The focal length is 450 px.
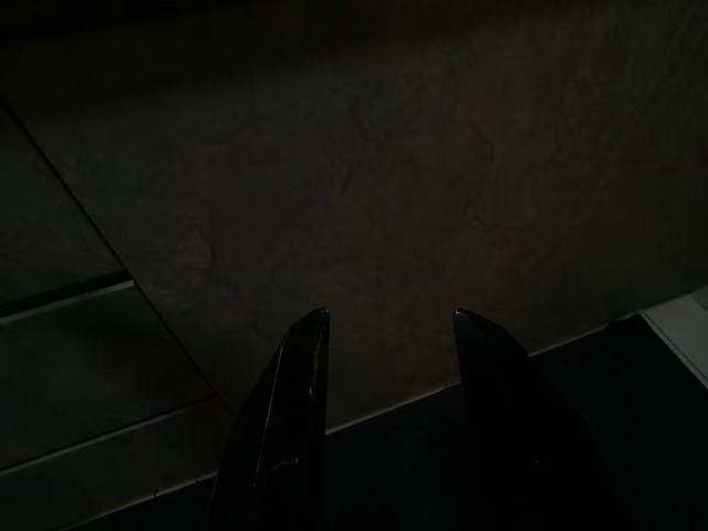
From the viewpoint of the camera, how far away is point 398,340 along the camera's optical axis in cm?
61.8

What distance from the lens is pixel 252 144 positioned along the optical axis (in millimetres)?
315

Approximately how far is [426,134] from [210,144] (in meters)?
0.167

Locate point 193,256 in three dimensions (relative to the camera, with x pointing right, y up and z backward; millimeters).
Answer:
(-133, 3, -375)

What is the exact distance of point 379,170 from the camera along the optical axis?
0.375 m

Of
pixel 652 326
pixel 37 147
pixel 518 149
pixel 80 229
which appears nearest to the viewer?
pixel 37 147

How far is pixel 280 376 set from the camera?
3.33 inches

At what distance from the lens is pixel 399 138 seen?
0.357m

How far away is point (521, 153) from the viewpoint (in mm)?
417

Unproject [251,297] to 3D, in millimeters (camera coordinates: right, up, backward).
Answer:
(-99, -37, -439)

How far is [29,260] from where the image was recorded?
12.82 inches

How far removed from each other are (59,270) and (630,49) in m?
0.486

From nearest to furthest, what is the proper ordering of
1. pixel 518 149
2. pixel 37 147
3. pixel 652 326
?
pixel 37 147, pixel 518 149, pixel 652 326

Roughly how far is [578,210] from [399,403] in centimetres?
44.1

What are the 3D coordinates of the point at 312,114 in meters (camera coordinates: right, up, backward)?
(-0.028, 0.101, -0.315)

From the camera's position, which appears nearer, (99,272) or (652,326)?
(99,272)

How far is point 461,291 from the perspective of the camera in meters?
0.572

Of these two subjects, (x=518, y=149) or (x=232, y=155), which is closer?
(x=232, y=155)

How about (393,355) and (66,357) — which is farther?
(393,355)

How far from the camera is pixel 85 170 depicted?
0.287 metres

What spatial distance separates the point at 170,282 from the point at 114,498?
1.656 feet

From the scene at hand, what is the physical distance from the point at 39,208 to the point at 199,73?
0.466 ft

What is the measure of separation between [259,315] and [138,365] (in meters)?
0.132
